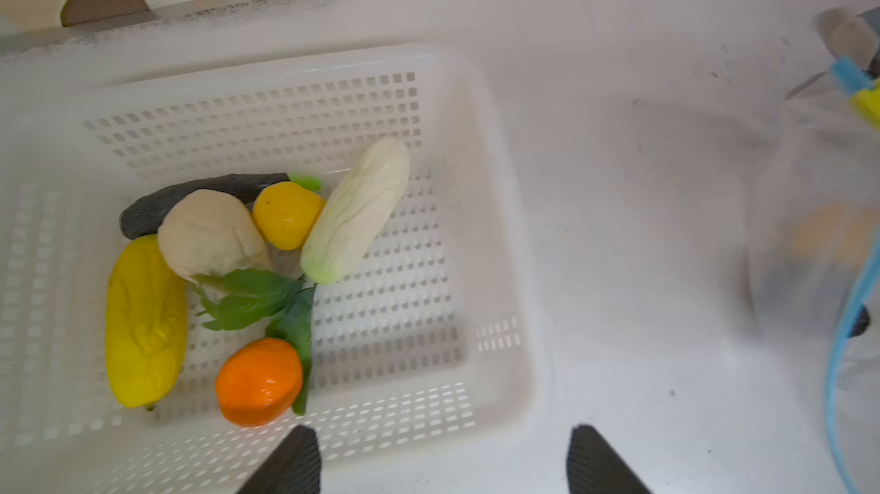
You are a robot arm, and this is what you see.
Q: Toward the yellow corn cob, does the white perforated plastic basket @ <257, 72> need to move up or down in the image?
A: down
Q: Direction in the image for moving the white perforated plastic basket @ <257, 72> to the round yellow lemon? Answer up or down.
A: down
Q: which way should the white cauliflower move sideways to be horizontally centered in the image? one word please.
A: right
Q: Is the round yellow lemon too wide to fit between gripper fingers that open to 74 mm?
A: No
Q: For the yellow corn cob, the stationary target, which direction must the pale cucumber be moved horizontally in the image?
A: left
